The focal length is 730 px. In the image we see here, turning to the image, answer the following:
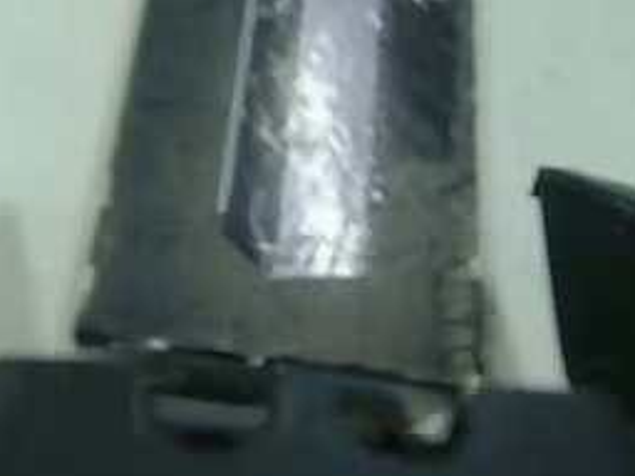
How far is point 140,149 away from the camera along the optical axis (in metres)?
0.107

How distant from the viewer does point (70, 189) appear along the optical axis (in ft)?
0.454

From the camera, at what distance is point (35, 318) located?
129 millimetres

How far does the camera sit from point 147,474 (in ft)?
0.163

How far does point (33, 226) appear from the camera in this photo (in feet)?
0.440

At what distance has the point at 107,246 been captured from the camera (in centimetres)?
10.0

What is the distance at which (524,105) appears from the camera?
16.3 cm

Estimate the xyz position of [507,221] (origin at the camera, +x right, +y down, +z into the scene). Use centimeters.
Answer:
(3.8, -0.3, 15.2)

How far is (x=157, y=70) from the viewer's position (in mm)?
113

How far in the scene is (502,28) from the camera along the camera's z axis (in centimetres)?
16.8

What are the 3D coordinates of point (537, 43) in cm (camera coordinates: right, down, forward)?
(4.9, -4.4, 16.9)
